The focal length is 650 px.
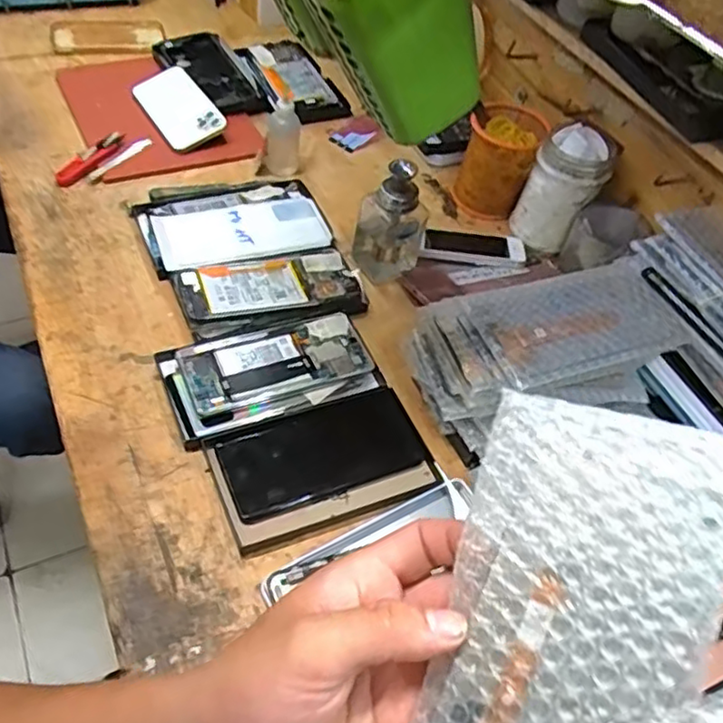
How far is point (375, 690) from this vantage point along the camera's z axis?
0.881ft

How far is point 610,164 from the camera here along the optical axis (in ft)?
2.13

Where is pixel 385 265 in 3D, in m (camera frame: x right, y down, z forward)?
(0.024, -0.097, 0.669)

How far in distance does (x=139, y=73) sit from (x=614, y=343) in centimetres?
65.6

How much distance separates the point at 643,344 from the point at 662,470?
307 millimetres

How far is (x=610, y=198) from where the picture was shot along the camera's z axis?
68.8 cm

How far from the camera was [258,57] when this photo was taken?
86.0 cm

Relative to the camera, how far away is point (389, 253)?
0.65 m

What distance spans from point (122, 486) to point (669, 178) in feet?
1.74

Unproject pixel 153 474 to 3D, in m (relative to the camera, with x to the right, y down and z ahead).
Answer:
(-0.161, 0.088, 0.496)

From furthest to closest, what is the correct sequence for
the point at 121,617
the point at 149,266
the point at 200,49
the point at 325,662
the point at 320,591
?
the point at 200,49
the point at 149,266
the point at 121,617
the point at 320,591
the point at 325,662

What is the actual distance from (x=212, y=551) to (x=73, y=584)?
760 millimetres

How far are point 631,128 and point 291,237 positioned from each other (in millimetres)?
343

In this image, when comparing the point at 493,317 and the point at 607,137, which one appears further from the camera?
the point at 607,137

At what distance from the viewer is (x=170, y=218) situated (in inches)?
25.83

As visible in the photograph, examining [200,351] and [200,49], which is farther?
[200,49]

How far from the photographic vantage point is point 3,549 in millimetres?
1080

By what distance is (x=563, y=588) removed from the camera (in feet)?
0.81

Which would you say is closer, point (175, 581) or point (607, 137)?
point (175, 581)

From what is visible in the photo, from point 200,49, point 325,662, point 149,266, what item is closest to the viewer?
point 325,662

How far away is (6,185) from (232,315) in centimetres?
31.0

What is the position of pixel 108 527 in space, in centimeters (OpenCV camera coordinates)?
(-18.5, 12.1, 46.6)

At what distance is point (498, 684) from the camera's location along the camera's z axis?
251mm
